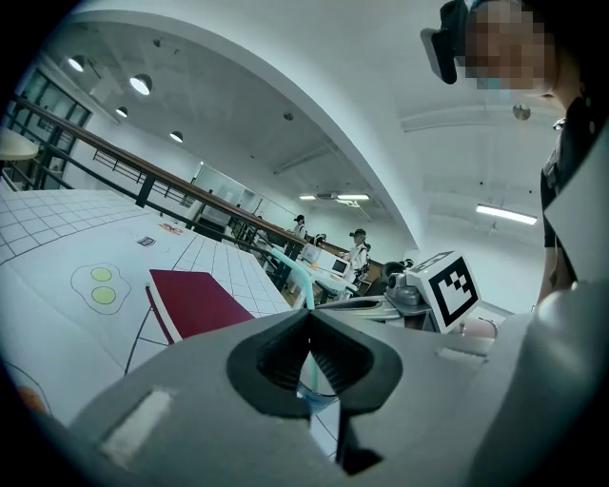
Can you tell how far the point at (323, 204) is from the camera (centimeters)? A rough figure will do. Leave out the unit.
601
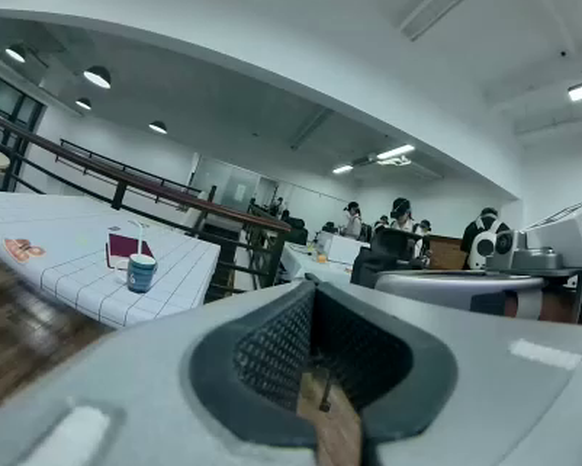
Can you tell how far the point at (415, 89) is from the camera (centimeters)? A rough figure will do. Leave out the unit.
176
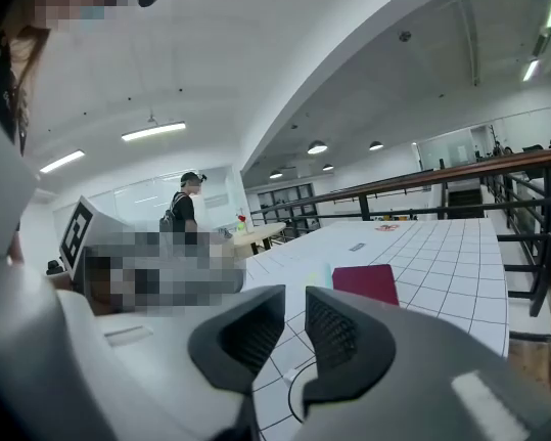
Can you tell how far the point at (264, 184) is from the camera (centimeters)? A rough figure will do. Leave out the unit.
581
